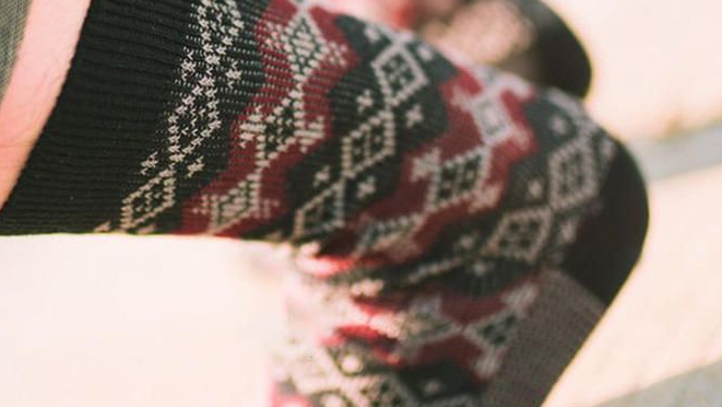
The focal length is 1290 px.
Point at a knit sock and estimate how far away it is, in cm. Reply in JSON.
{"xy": [381, 278], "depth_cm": 51.4}
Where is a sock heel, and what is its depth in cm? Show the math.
Pixel: (611, 231)
Edge pixels: (593, 292), (630, 154)
Apparent span = √((630 − 593)² + (292 − 154)²) = 143 px
Actual span ≈ 6.0 cm
Distance = focal length × actual span / apparent span = 1290 × 6.0 / 143 = 54.1 cm
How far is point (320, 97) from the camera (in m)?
0.457
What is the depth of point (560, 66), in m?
0.648
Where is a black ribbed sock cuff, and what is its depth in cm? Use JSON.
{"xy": [106, 92], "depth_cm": 41.4}
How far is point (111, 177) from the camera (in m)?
0.427
